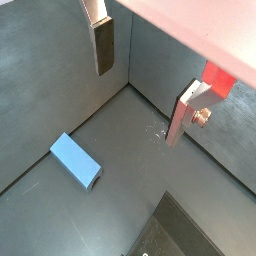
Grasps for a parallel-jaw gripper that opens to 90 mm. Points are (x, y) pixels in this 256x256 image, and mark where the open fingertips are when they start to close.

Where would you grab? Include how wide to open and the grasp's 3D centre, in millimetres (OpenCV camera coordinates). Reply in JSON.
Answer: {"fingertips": [[64, 179], [87, 149]], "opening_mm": 60, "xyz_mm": [-95, 51, 306]}

